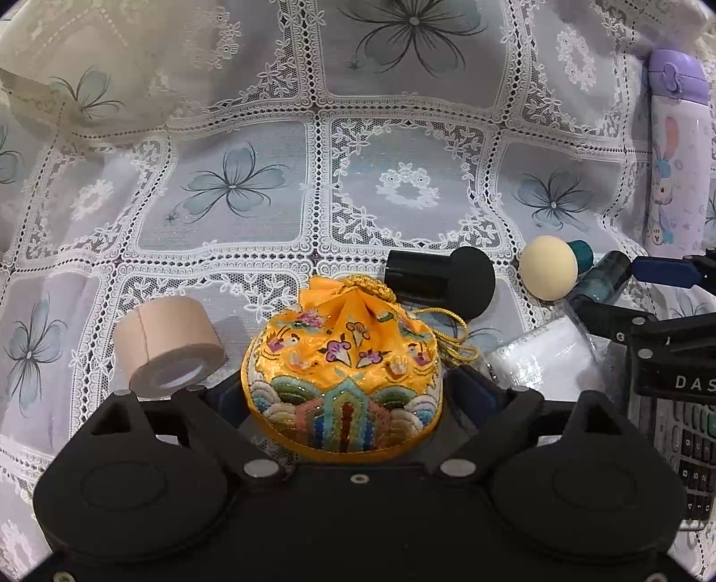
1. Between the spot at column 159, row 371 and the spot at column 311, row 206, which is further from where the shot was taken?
The spot at column 311, row 206.
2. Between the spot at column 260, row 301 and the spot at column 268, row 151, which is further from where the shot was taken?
The spot at column 268, row 151.
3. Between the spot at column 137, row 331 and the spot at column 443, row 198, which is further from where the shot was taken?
The spot at column 443, row 198.
